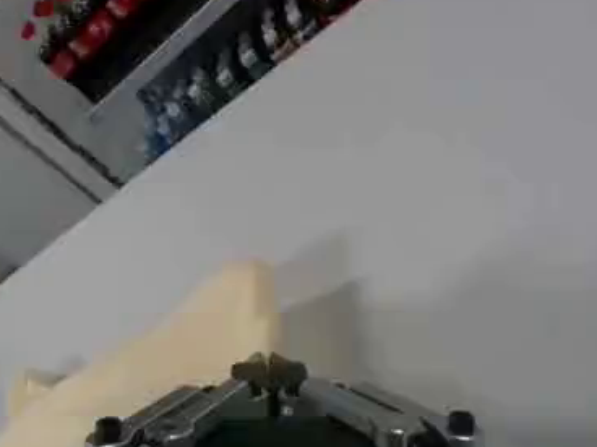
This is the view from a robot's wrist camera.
- Would you say the surface at (176, 195) is behind the surface at (459, 26), depth-wise, from the camera's view?
- Yes.
- Camera-to-surface at (406, 89) range? Reply in plain English.
- Around 335 mm.
- Would you say the surface at (438, 355) is behind the surface at (214, 201), depth-wise, from the camera's view?
- No.
- I want the one farther from the camera, the surface at (33, 72) or the surface at (10, 172). Reply in plain English.
- The surface at (10, 172), it's more distant.
- How much is the distance from the surface at (438, 355) to the surface at (176, 195)? Reply in plain English.
- 311 mm
- How far from the surface at (406, 89) is the surface at (214, 201)? Reply in plain English.
- About 159 mm, straight-line.
